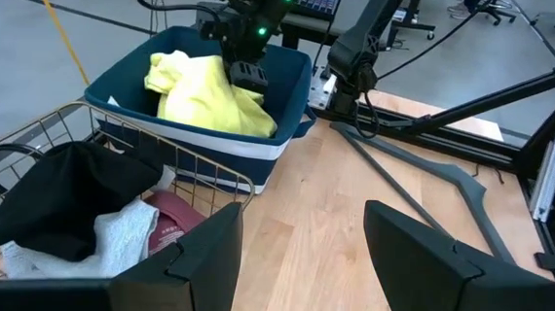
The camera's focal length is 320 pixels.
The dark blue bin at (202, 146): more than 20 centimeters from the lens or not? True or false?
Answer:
true
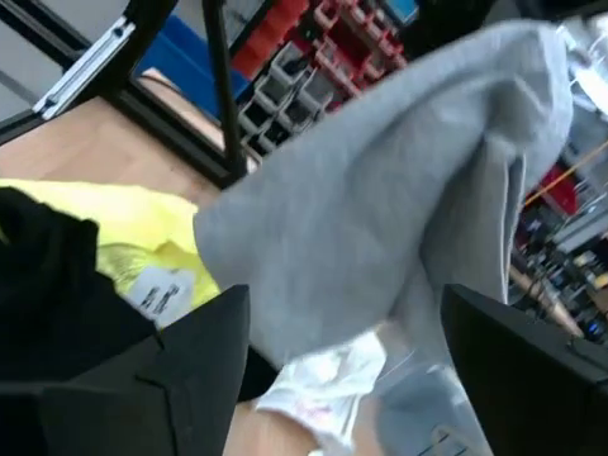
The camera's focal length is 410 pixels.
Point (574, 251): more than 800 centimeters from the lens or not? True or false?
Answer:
false
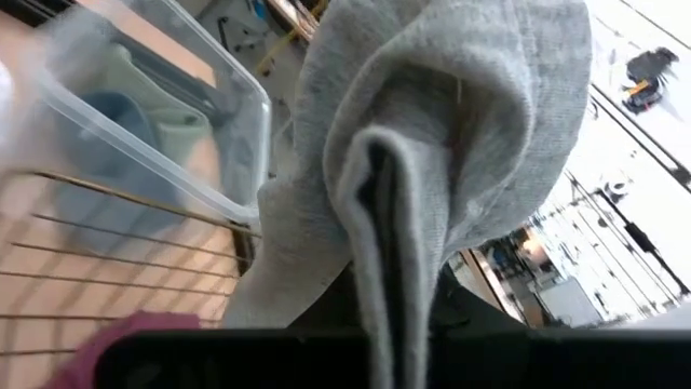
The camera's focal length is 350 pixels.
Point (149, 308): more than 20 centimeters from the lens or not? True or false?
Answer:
true
